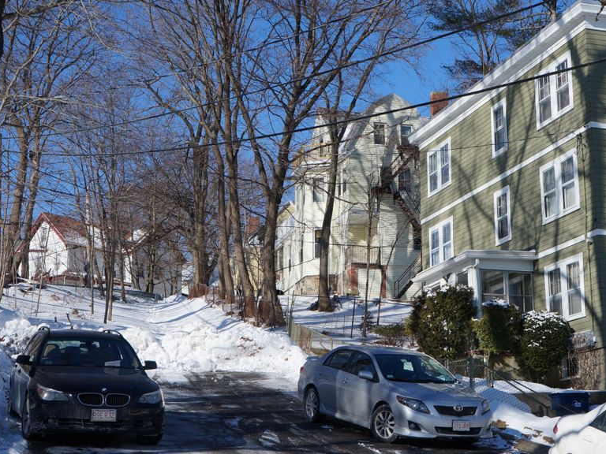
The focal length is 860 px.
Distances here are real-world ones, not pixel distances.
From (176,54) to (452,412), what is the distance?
2569 cm

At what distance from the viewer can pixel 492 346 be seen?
957 inches

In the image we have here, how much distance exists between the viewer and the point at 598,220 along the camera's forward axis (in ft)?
79.8

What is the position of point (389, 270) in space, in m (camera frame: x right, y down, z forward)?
(5.00, 2.53, 49.73)

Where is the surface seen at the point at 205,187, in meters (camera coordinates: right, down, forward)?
(-5.64, -2.26, 50.16)

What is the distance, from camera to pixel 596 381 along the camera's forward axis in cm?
2347

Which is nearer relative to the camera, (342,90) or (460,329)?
(460,329)

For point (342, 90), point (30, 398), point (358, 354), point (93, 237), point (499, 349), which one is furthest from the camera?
point (93, 237)

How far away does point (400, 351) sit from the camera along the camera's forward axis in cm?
1563

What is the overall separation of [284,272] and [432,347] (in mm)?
36776

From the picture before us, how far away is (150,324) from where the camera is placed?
40.5 m

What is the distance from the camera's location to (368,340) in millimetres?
31001

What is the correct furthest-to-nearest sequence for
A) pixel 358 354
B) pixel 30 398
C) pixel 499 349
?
pixel 499 349 → pixel 358 354 → pixel 30 398

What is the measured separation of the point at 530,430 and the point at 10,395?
9.04 meters

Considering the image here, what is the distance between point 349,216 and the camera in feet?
164

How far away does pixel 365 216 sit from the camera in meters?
50.1

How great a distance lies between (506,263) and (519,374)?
4271mm

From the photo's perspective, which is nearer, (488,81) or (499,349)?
(499,349)

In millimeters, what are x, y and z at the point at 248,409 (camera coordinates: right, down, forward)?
(-1073, 3580, 16937)

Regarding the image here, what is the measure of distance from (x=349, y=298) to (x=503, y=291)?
15.8 metres

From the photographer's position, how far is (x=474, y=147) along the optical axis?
31616mm

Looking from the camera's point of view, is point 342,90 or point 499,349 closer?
point 499,349

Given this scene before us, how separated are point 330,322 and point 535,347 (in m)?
14.0
